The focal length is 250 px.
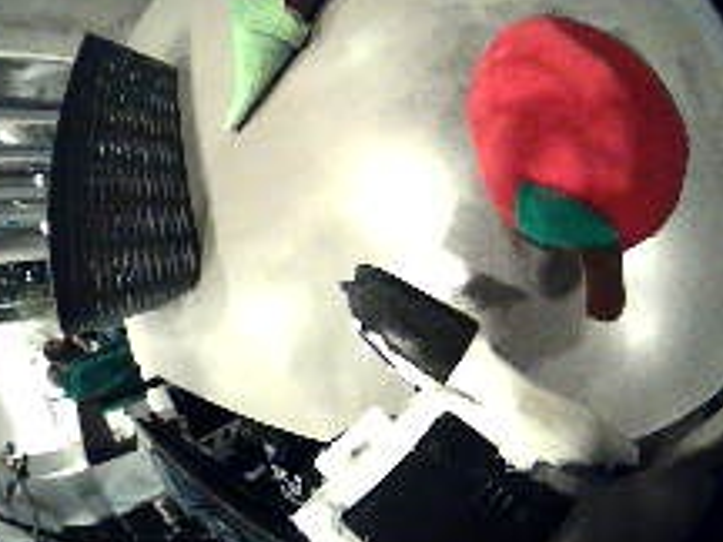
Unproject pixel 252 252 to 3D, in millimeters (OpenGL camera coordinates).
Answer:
(-83, 13, -181)

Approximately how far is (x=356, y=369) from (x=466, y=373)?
6.5cm

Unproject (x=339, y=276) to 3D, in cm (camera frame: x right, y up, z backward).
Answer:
(-1.3, -0.3, -15.0)

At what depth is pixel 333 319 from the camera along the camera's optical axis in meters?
0.156

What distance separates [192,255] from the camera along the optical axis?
20.8 centimetres

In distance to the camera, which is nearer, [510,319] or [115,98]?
[510,319]

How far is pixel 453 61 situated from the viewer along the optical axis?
10.2cm

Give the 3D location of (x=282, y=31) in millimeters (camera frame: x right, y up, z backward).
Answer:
(-43, 149, -110)

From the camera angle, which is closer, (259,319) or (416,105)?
(416,105)

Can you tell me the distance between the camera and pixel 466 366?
4.89 inches

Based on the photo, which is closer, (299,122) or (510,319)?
(510,319)

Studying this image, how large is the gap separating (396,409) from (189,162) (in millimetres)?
292

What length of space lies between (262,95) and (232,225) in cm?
11.0

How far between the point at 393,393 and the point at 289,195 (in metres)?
0.141

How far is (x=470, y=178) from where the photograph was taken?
0.365 ft

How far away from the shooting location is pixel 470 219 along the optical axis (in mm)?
115

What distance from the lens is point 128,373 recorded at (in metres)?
1.405

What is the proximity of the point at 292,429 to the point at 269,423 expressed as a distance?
29 mm

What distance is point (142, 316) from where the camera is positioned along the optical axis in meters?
0.340

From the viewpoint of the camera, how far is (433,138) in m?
0.115

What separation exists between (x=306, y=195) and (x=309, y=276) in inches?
2.04
